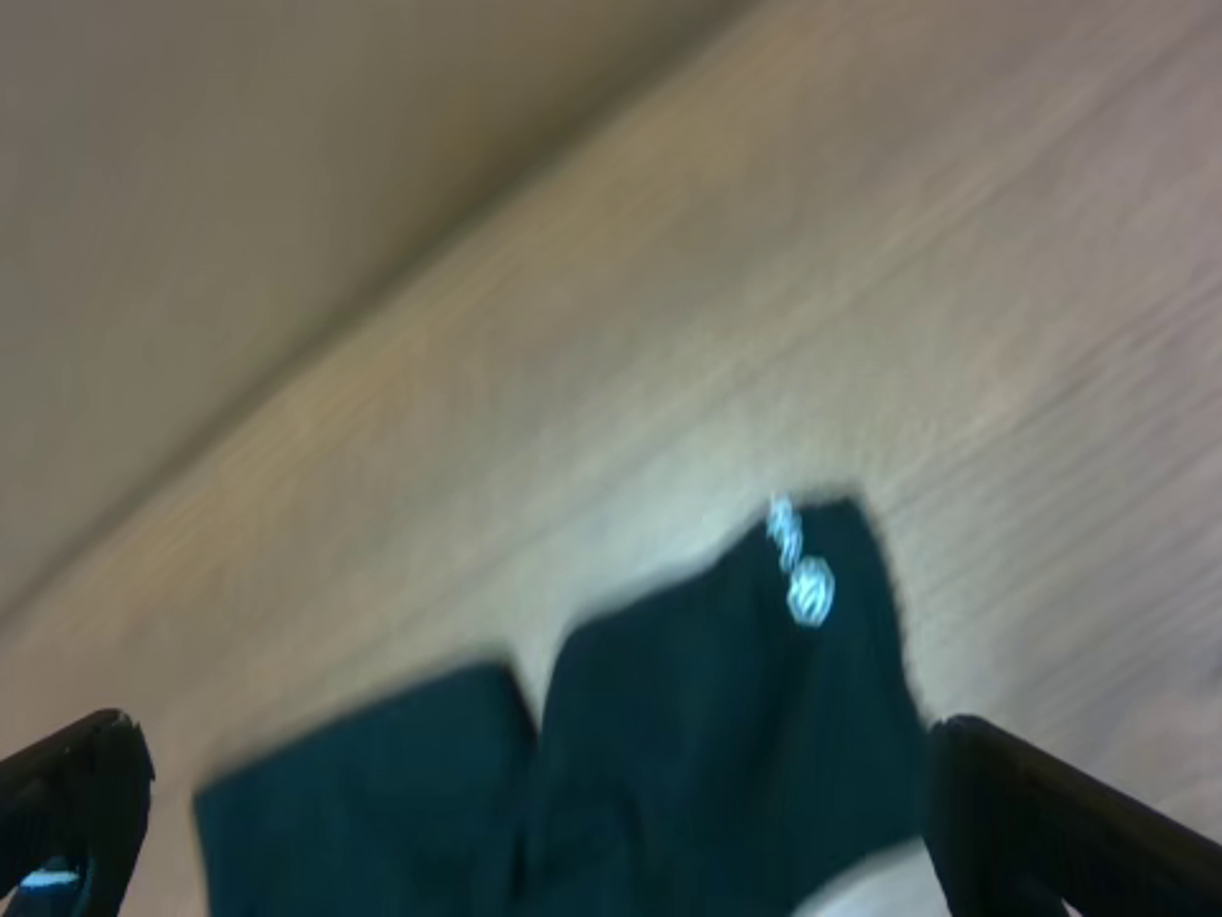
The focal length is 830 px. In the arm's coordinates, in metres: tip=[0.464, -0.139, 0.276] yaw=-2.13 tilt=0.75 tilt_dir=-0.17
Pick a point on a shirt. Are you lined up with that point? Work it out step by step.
Shirt: at (716, 750)
Spot straight below the gripper: (752, 698)
Gap right in the image: about -0.016 m
Gap up in the image: about -0.021 m
Image right, in the arm's axes = (cos(yaw), sin(yaw)) = (cos(-2.13), sin(-2.13)) = (-0.531, -0.848)
Image up, in the arm's axes = (-sin(yaw), cos(yaw)) = (0.848, -0.531)
Move = gap right * image right + gap up * image up = -0.016 * (-0.531, -0.848) + (-0.021) * (0.848, -0.531) = (-0.009, 0.025) m
New position = tip + move = (0.464, -0.139) + (-0.009, 0.025) = (0.455, -0.114) m
Distance to move = sqrt((-0.009)^2 + 0.025^2) = 0.027 m
Lined up (within 0.02 m)? 0.027 >= 0.02, so no
